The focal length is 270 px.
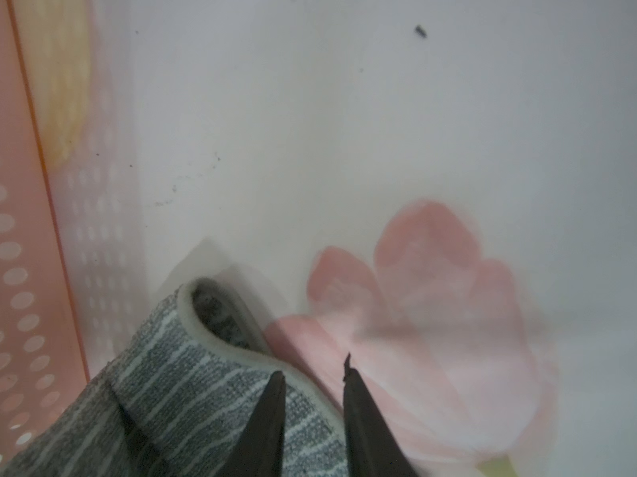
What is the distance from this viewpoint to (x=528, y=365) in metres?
0.091

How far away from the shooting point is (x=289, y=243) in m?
0.109

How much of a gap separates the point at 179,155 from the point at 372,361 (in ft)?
0.379

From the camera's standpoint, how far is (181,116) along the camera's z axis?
0.356 ft

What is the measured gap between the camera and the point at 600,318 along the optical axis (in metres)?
0.080

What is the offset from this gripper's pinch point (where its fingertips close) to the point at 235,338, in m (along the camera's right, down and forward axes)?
(-0.040, -0.004, 0.037)

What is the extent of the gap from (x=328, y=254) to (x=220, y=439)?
0.363ft

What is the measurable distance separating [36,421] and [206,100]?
22.8 centimetres

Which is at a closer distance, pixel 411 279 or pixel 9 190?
pixel 411 279

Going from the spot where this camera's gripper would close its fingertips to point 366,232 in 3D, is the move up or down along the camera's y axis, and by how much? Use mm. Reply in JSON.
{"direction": "up", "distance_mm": 52}

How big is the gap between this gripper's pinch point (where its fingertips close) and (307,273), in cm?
3.9

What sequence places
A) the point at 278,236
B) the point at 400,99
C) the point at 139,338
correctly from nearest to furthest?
the point at 400,99 < the point at 278,236 < the point at 139,338

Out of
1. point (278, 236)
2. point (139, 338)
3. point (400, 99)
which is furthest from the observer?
point (139, 338)

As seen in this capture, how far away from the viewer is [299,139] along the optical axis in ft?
0.312

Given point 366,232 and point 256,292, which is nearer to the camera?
point 366,232

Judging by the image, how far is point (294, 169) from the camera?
99 mm

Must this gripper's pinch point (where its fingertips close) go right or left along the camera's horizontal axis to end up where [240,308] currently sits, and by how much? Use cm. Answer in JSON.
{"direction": "left", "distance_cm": 3.6}

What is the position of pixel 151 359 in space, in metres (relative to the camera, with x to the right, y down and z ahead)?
(-0.081, 0.055, 0.129)

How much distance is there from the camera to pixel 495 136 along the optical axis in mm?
76

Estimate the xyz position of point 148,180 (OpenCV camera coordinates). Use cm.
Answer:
(-8.1, -2.6, 12.5)

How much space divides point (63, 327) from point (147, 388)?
92 millimetres

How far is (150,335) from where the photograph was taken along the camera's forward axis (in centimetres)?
12.6

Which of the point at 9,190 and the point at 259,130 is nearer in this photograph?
the point at 259,130

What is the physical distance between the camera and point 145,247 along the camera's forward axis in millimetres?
139

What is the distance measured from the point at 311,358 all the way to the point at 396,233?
0.067 metres

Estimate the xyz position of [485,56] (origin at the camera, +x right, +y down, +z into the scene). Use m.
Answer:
(0.044, -0.045, 0.072)

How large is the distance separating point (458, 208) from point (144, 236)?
0.472 ft
